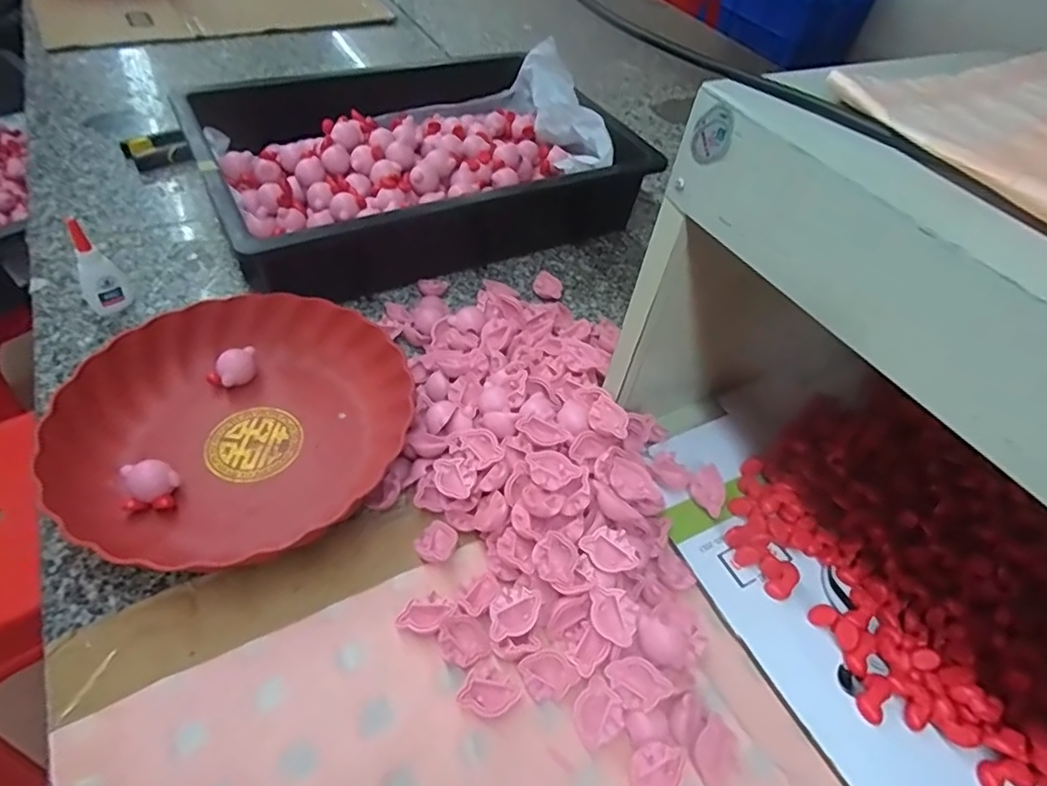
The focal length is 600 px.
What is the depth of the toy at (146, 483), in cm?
41.8
